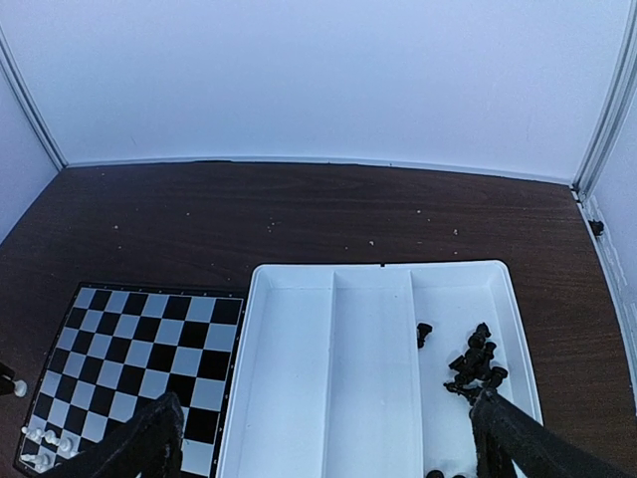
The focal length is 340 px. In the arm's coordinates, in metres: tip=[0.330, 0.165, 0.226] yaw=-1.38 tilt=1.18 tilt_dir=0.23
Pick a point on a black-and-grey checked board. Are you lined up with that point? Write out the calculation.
Black-and-grey checked board: pixel (131, 344)
Going straight down, the gripper lands at: (354, 468)
Offset right in the image ≈ -0.243 m
Offset up in the image ≈ 0.116 m
Image right, in the arm's axes = (cos(yaw), sin(yaw)) = (cos(-1.38), sin(-1.38)) = (0.190, -0.982)
Image up, in the arm's axes = (-sin(yaw), cos(yaw)) = (0.982, 0.190)
Move = offset right × image right + offset up × image up = -0.243 × (0.190, -0.982) + 0.116 × (0.982, 0.190) = (0.068, 0.261) m
Goal = tip + move = (0.330, 0.165) + (0.068, 0.261) = (0.398, 0.426) m
Distance to move = √(0.068² + 0.261²) = 0.270 m
Lined up (within 0.02 m)? 0.270 ≥ 0.02, so no
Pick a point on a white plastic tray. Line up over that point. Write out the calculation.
White plastic tray: pixel (336, 397)
Going straight down, the gripper lands at: (354, 468)
Offset right in the image ≈ -0.014 m
Offset up in the image ≈ 0.069 m
Image right, in the arm's axes = (cos(yaw), sin(yaw)) = (cos(-1.38), sin(-1.38)) = (0.190, -0.982)
Image up, in the arm's axes = (-sin(yaw), cos(yaw)) = (0.982, 0.190)
Move = offset right × image right + offset up × image up = -0.014 × (0.190, -0.982) + 0.069 × (0.982, 0.190) = (0.065, 0.027) m
Goal = tip + move = (0.330, 0.165) + (0.065, 0.027) = (0.395, 0.192) m
Distance to move = √(0.065² + 0.027²) = 0.070 m
Lined up to begin with (within 0.02 m)? 0.070 ≥ 0.02, so no
